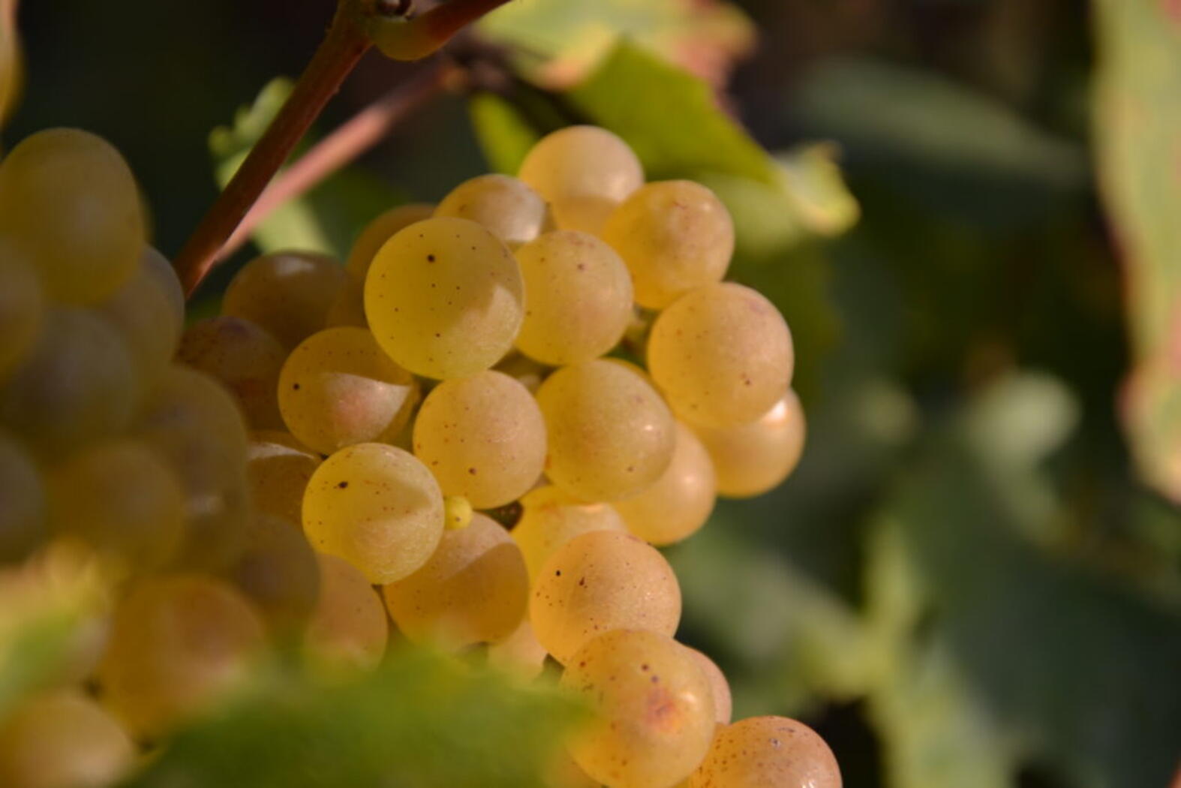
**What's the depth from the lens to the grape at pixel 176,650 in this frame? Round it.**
Approx. 15cm.

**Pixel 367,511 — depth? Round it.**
Approx. 18cm.

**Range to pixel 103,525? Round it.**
Approx. 15cm.

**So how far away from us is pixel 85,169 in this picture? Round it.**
Approx. 16cm.

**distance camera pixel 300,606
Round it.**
Approx. 16cm.

